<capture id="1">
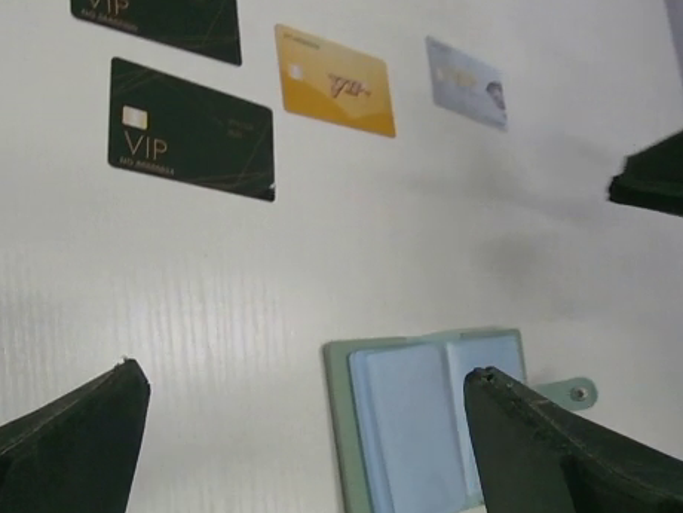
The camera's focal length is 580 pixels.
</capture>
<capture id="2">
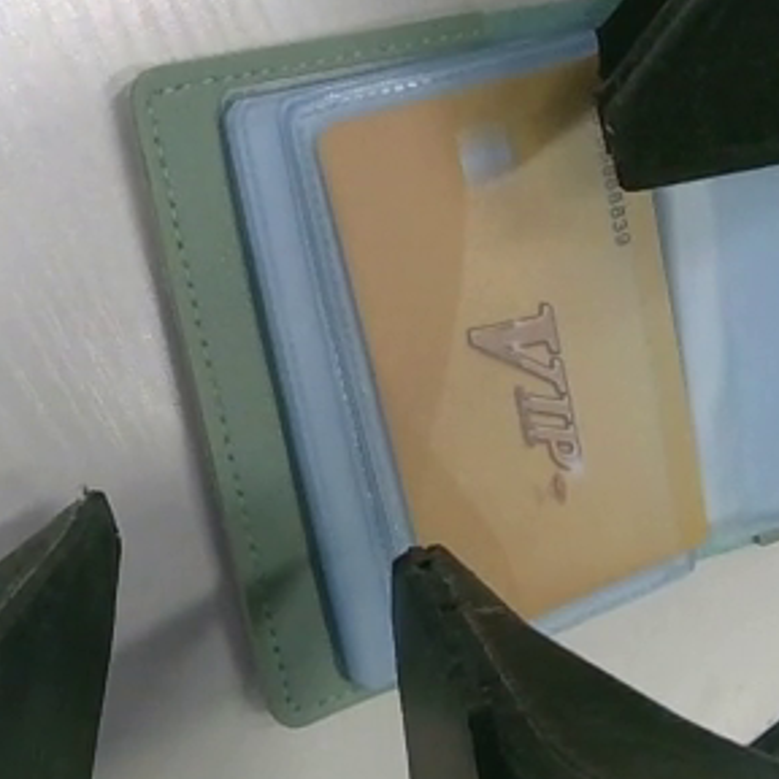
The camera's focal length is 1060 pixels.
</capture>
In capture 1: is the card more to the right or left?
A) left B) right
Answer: A)
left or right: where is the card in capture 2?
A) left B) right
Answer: B)
